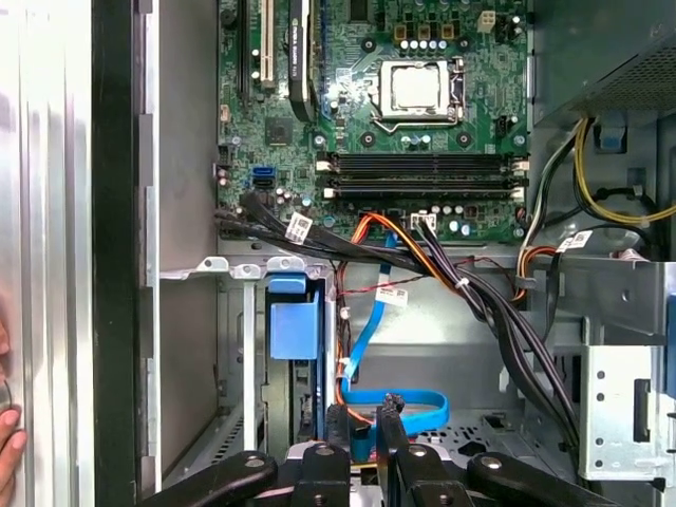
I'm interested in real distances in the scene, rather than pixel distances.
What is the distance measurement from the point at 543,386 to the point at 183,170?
250mm

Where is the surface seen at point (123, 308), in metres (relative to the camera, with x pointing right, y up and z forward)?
(-0.092, -0.021, 0.179)

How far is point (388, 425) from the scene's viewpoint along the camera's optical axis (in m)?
0.129

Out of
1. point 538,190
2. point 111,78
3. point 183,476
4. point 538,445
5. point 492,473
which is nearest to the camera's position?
point 492,473

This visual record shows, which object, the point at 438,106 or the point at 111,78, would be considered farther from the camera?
the point at 438,106

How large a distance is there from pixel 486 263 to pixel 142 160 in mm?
261

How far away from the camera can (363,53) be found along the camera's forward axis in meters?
0.330

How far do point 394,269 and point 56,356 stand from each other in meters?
0.304

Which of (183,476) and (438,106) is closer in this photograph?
(183,476)

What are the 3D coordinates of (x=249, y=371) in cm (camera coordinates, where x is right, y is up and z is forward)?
(-4.1, -5.3, 19.7)

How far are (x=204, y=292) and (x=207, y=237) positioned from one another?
0.042 m

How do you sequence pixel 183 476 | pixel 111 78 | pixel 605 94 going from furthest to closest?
pixel 605 94 > pixel 183 476 > pixel 111 78

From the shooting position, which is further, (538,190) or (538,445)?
(538,190)

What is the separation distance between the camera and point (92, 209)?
0.178 m

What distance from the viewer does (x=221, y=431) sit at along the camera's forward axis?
0.942 ft

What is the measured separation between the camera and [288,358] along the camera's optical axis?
0.194 meters

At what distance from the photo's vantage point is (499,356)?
34.8 cm

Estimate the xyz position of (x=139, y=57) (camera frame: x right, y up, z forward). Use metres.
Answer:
(-0.086, 0.088, 0.180)

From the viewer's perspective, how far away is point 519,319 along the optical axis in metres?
0.257

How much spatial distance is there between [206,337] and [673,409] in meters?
0.283

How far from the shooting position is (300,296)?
197mm

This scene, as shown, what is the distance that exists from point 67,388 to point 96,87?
29.6cm

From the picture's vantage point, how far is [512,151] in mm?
324
